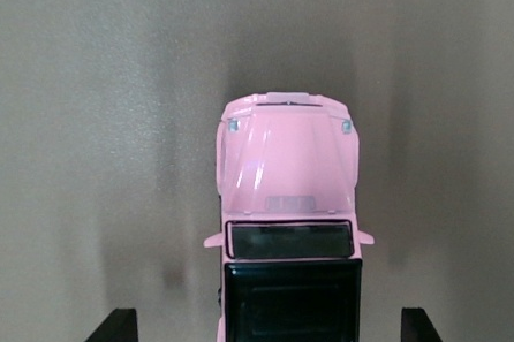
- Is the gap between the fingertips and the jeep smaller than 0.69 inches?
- No.
